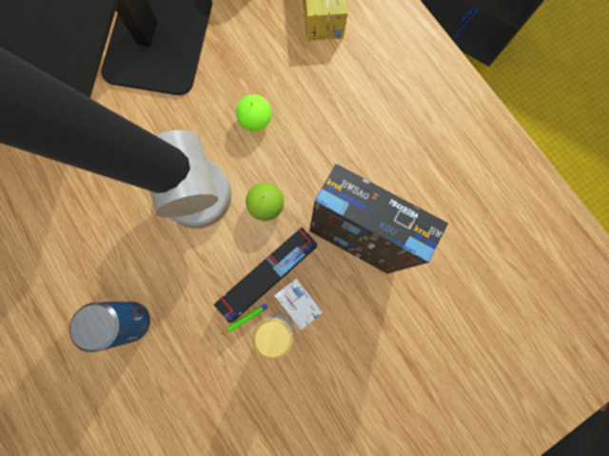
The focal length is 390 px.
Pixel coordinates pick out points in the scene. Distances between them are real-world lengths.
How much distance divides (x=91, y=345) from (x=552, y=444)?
70.9 centimetres

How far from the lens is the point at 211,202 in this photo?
0.57 m

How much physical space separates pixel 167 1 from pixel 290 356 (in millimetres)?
691

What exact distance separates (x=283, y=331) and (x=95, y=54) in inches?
18.19

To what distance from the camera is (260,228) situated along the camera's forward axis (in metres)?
0.67

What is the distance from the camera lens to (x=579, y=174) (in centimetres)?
162.5

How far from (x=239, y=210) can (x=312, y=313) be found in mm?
221

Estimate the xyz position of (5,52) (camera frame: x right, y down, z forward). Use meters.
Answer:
(-0.219, -0.129, 0.283)

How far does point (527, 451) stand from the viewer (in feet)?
2.01

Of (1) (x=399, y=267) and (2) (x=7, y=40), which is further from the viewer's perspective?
(1) (x=399, y=267)

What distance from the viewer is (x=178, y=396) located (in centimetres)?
61.6

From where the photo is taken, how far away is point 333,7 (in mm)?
673

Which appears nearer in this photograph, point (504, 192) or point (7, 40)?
point (7, 40)

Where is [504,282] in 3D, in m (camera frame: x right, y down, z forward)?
(0.342, 0.093, 0.659)

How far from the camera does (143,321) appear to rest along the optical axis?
602mm

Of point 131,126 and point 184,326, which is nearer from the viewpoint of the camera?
point 131,126

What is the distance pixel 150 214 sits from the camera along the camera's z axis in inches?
26.31
